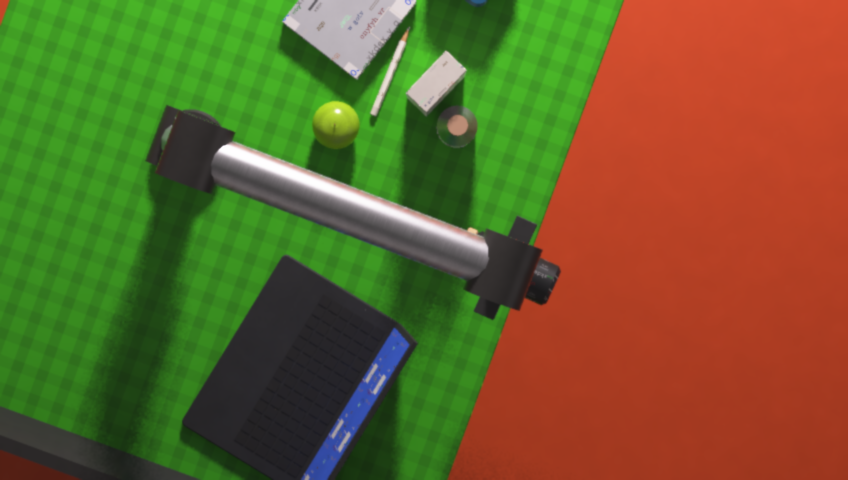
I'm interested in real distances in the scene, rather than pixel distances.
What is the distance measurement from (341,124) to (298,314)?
0.303m

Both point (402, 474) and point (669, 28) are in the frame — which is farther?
point (669, 28)

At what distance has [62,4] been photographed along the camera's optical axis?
3.349 metres

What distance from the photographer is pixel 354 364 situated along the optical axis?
3.347 metres

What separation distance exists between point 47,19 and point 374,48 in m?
0.507

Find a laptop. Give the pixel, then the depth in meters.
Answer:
(300,377), 3.349 meters

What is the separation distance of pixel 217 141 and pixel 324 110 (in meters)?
0.459

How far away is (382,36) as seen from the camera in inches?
130.88

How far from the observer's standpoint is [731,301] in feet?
13.613

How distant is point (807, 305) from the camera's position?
13.613 feet

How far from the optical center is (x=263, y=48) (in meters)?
3.350

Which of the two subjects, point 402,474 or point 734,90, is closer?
point 402,474

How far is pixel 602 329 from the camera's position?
415.1cm

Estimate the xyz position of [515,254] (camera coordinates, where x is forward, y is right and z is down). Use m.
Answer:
(2.886, 0.121, 0.019)

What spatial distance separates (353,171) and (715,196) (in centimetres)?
103.3

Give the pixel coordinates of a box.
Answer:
(436, 83)

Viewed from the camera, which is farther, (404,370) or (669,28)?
(669,28)

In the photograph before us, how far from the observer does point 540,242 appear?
4.147m

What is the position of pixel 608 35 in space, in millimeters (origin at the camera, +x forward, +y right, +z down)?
(3349, 284, -315)
